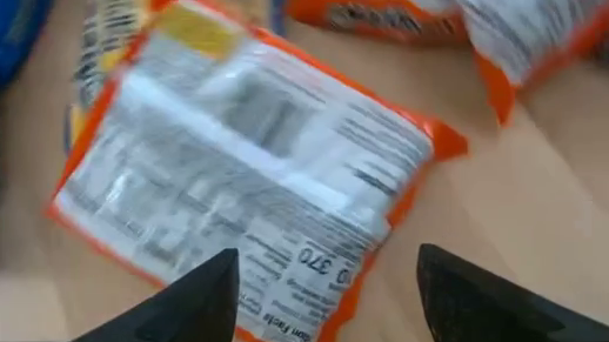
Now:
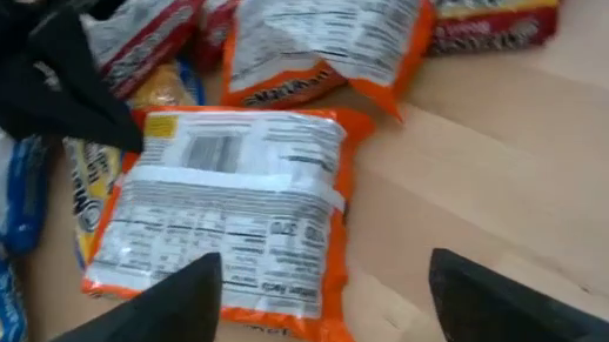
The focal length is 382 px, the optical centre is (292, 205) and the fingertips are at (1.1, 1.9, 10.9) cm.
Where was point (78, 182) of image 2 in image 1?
[90, 40]
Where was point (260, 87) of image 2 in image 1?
[357, 0]
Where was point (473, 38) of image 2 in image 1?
out of view
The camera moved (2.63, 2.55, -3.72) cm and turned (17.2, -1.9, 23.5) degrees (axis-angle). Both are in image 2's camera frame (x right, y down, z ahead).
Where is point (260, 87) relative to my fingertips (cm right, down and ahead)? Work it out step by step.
Match in image 1: (357, 0)
Lens distortion: small
With the camera's turn undone = (357, 0) rotated by (-17.2, 1.9, -23.5) degrees = (306, 118)
Shift in x = 306 − 260 = 46 px
Pixels from centre = 306 − 292 = 14 px
Depth = (focal length × move right − pixels from centre × move ahead) / shift = (382 × 2.63 − 14 × (-3.72)) / 46 = (1004.66 − (-52.08)) / 46 = 1056.74 / 46 = 23.0 cm
Right of the camera = (x − centre x) × depth / focal length = (260 − 292) × 23.0 / 382 = -1.9 cm
Down from the camera = (y − centre y) × depth / focal length = (87 − 205) × 23.0 / 382 = -7.1 cm
Offset = (right, down, depth) − fingertips = (-1.9, -7.1, 23.0) − (1.1, 1.9, 10.9) = (-3.0, -9.0, 12.1) cm
Would the fingertips close on that exact spot? no
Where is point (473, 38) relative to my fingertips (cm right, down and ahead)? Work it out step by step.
Match in image 1: out of view, so can't triangulate
Depth ≈ 20.7 cm
Right of the camera ≈ 9.9 cm
Down from the camera ≈ -9.2 cm
Offset = (right, down, depth) − fingertips = (9.9, -9.2, 20.7) − (1.1, 1.9, 10.9) = (8.8, -11.1, 9.8) cm
Would the fingertips close on that exact spot? no
